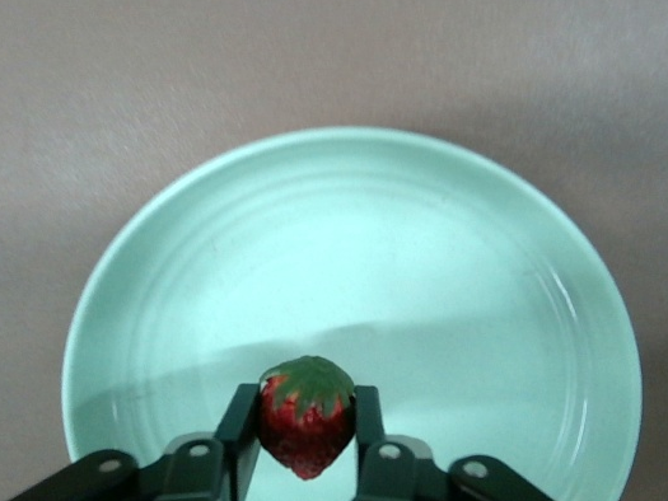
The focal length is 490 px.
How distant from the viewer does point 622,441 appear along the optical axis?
16.8cm

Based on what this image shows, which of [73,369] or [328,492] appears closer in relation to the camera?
[73,369]

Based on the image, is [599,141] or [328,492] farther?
[328,492]

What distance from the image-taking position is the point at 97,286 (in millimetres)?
161

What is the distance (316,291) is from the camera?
0.599 feet

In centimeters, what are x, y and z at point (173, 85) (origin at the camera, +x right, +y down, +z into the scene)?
(-5.7, -5.8, 17.4)

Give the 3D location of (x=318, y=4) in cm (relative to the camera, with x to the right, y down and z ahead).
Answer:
(-0.5, -8.4, 16.7)

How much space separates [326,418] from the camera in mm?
140

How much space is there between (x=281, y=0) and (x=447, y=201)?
8.9cm

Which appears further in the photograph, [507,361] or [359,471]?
[507,361]

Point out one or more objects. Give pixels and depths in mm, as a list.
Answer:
- strawberry [303, 415]: 139 mm
- plate [461, 279]: 179 mm

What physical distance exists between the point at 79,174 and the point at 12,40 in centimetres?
5.1

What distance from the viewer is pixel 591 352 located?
0.557ft

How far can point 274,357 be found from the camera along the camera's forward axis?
188 mm

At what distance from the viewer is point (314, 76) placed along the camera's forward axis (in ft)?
0.564

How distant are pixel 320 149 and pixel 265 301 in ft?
0.203

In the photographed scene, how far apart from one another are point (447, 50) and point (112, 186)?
0.425 ft

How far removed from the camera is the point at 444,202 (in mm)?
168
